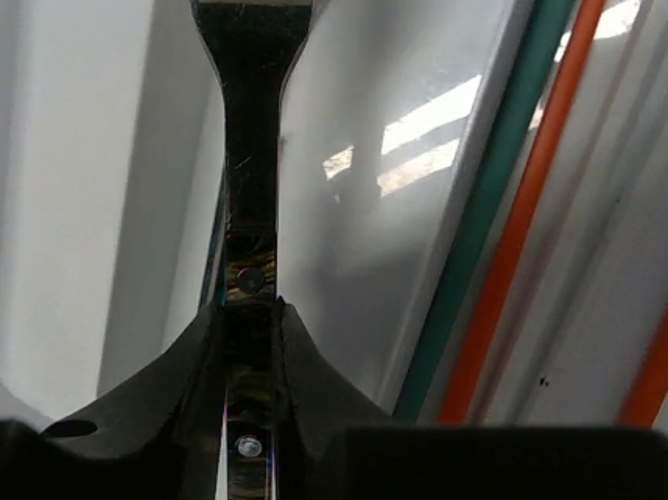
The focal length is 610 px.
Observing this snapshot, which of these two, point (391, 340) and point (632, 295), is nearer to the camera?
point (632, 295)

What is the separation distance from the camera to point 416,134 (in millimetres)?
155

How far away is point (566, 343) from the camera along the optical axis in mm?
153

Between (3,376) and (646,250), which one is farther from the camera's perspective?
(3,376)

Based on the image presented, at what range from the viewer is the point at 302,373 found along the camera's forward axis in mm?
99

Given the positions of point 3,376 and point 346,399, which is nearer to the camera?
point 346,399

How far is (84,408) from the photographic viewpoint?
0.270ft

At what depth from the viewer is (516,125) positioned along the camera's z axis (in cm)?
14.3

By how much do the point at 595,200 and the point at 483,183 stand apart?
0.98 inches

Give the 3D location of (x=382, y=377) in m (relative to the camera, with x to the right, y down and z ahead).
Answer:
(0.013, 0.035, 0.170)

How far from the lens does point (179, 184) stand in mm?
177

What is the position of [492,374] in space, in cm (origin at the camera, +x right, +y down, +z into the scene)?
(4.1, 3.2, 16.1)

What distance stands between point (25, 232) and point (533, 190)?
176mm

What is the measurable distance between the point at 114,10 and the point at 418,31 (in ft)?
0.313

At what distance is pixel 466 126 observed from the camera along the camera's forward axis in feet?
0.463

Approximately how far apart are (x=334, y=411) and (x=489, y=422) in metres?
0.094

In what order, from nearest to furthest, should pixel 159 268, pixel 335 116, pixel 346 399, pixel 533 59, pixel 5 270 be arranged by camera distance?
pixel 346 399
pixel 533 59
pixel 335 116
pixel 159 268
pixel 5 270

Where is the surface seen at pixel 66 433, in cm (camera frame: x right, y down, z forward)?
(-3.1, 2.2, 6.8)

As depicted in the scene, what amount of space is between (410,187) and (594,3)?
57mm

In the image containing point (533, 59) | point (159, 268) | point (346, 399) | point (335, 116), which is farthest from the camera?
point (159, 268)

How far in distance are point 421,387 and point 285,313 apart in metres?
0.053

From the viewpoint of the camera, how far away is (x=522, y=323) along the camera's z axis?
0.156m

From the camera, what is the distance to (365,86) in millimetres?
158
